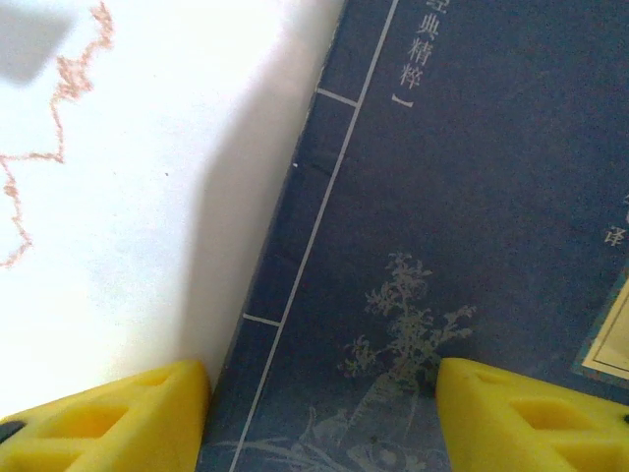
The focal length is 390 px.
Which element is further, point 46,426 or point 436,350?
point 436,350

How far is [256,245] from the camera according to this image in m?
0.085

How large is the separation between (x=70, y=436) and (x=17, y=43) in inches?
2.72

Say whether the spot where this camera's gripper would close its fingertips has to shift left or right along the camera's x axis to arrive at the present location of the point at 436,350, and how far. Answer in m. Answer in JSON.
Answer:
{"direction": "right", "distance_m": 0.026}

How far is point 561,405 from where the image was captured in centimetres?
6.9

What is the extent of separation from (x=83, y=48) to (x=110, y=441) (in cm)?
6.8

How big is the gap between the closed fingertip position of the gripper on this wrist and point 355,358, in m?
0.015

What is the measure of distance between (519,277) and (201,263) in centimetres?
7.0

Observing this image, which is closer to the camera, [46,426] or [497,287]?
[46,426]

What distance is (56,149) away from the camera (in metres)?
0.073

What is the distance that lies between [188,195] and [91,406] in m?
0.044

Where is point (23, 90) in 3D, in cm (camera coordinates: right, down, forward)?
(-5.3, -2.6, 6.9)

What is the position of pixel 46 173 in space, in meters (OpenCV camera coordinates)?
(-0.051, -0.012, 0.073)

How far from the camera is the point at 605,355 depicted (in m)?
0.094

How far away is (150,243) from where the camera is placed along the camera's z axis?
0.081 meters

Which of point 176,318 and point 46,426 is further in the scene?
point 176,318

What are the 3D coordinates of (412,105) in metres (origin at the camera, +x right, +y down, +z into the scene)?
(0.019, -0.025, 0.075)

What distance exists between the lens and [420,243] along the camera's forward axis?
3.17 inches

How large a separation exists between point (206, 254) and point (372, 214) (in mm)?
36

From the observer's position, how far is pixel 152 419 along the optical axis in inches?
2.63

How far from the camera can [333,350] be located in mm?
83

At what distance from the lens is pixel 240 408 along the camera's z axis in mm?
83

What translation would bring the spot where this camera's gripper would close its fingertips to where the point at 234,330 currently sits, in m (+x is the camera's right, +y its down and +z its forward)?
(-0.020, -0.013, -0.005)
